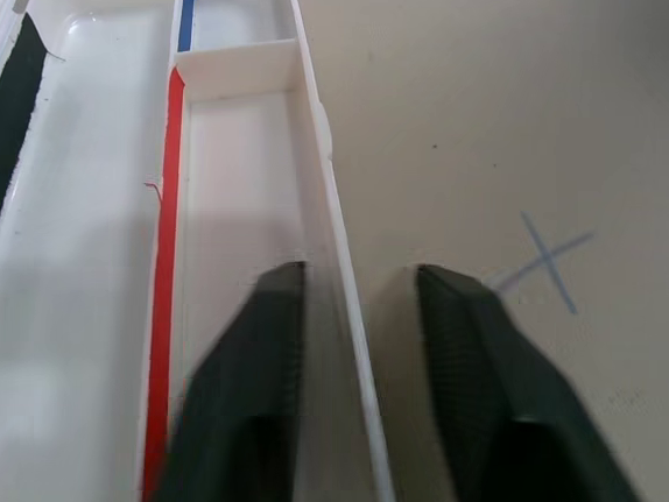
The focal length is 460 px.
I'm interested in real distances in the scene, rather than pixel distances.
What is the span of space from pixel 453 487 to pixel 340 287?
0.04 m

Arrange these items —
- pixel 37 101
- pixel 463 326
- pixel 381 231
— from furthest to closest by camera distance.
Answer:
pixel 37 101
pixel 381 231
pixel 463 326

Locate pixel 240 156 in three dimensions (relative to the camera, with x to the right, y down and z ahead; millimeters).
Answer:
(-27, -27, 131)

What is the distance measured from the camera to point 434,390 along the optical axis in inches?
3.45

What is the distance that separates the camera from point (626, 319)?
9.8cm

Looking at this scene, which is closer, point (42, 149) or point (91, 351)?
point (91, 351)

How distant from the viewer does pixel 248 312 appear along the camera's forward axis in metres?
0.08

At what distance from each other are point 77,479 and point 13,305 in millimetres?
45

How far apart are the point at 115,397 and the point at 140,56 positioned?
0.344ft

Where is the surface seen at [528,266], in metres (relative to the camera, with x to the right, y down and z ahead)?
(0.044, 0.003, 0.105)

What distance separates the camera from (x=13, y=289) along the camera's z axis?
11.0cm

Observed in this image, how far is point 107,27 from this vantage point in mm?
154

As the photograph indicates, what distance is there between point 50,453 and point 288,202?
78 millimetres

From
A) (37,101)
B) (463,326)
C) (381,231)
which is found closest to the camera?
(463,326)

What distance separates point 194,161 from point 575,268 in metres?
0.10

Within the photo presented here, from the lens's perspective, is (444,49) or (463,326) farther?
(444,49)

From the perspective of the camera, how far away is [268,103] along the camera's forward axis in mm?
140

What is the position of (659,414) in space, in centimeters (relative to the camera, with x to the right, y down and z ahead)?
(6.4, 3.2, 8.9)

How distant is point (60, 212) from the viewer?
0.386 feet

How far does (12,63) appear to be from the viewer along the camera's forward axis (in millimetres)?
129

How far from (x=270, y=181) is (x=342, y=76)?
3.6cm

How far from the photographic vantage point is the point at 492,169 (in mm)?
117
